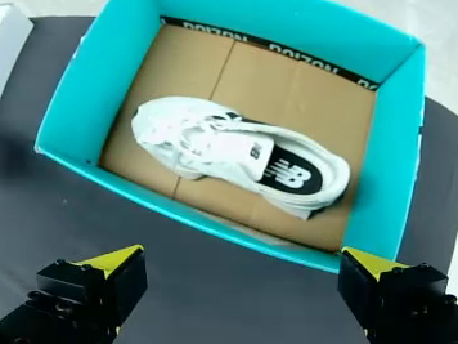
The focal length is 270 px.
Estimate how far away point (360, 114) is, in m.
0.401
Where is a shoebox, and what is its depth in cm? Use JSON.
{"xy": [286, 57], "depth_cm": 42.0}
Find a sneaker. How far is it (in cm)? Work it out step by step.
Location: (197, 138)
Edge pixels: (230, 181), (250, 120)
Size in the image = sqrt((250 - 230)**2 + (181 - 120)**2) = 64 px
Physical size ~ 7.2 cm
Distance = focal length * physical size / size in the image = 270 * 7.2 / 64 = 30.4 cm
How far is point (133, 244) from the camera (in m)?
0.375
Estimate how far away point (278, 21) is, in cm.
34.3
